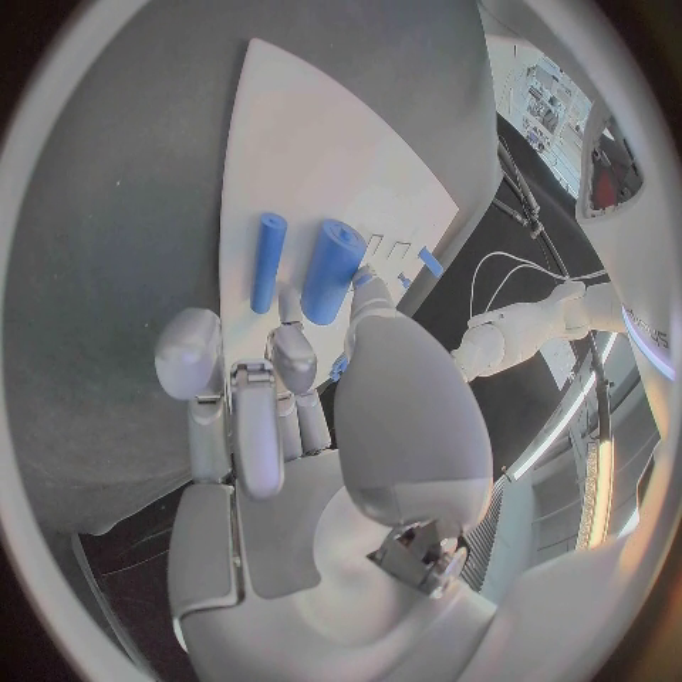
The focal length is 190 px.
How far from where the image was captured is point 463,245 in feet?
1.988

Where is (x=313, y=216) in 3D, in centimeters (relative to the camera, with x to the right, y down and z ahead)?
(-1.3, -6.4, 11.3)

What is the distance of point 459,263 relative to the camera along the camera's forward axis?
642 millimetres

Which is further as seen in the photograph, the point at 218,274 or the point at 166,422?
the point at 166,422

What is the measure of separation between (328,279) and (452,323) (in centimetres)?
80.4

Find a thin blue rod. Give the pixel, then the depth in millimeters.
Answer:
(267, 259), 96 millimeters

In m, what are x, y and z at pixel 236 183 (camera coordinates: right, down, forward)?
(-0.044, -0.057, 0.070)

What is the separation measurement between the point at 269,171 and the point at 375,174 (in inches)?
3.18

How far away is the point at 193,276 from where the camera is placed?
0.086 m

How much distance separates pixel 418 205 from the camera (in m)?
0.181

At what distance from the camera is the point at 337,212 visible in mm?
123

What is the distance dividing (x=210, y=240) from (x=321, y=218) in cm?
7.0

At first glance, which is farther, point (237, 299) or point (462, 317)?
point (462, 317)

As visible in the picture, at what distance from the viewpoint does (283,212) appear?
0.319ft

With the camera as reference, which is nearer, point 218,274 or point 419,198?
point 218,274

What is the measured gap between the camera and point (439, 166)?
0.514 ft

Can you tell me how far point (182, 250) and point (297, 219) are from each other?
0.066 metres

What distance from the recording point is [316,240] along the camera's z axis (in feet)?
0.424

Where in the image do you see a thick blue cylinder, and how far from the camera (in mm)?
(328, 272), 120 mm
